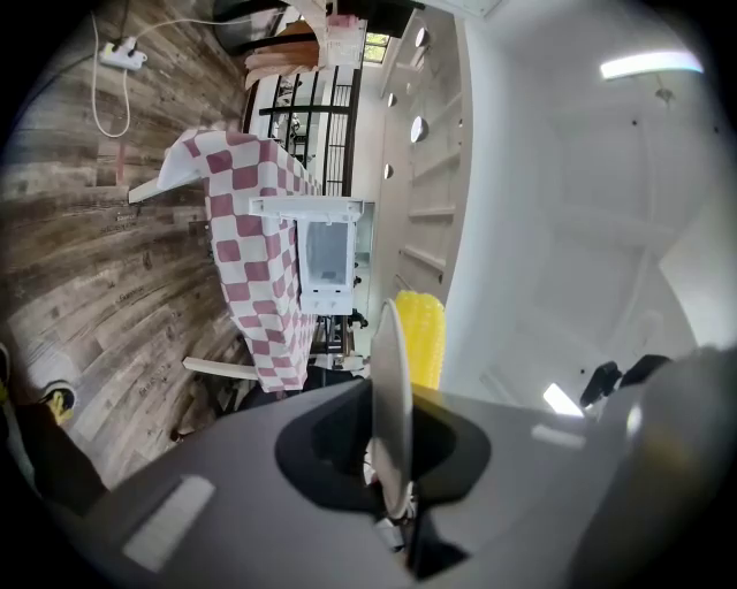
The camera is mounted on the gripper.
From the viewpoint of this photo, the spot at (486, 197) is 4.9 feet away.
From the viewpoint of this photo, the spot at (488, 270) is 6.2 feet away.
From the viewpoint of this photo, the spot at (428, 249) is 15.8 feet away.
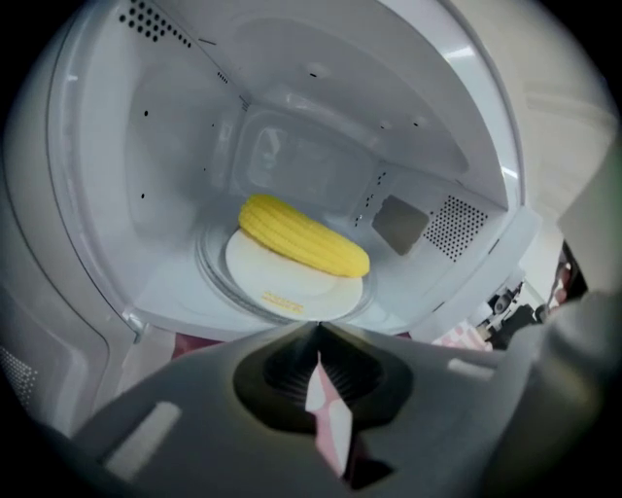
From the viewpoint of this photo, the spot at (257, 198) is 0.5 feet away.
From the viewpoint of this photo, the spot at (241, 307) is 0.4 feet away.
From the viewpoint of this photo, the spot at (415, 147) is 0.5 feet away.
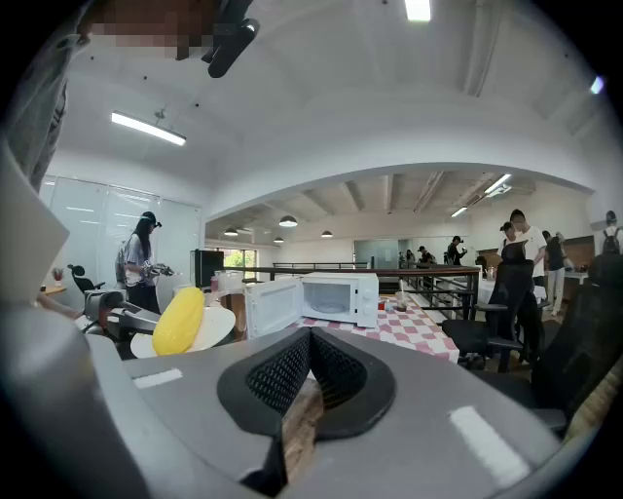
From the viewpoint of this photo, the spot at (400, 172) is 5.0 feet away.
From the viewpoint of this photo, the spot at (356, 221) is 18.6 feet away.
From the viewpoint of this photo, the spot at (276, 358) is 0.2 feet away.
